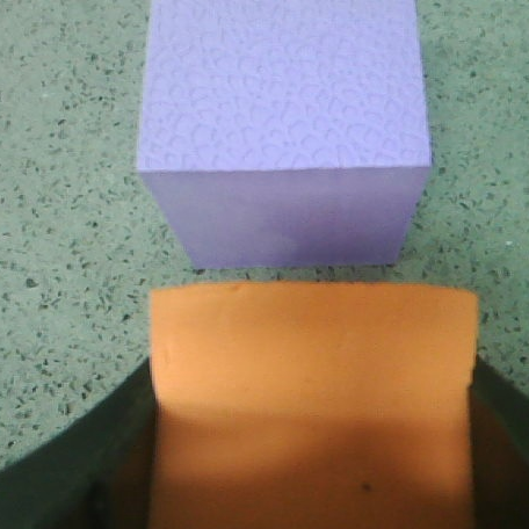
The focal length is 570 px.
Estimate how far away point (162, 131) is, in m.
0.119
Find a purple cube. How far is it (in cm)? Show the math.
Position in the image: (284, 153)
Endpoints: (140, 133), (427, 133)
Size in pixels = 427 − 140 = 287 px
Physical size ≈ 5.9 cm
Depth = focal length × physical size / size in pixels = 570 × 5.9 / 287 = 11.7 cm
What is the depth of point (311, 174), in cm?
11.7
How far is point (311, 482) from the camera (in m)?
0.090
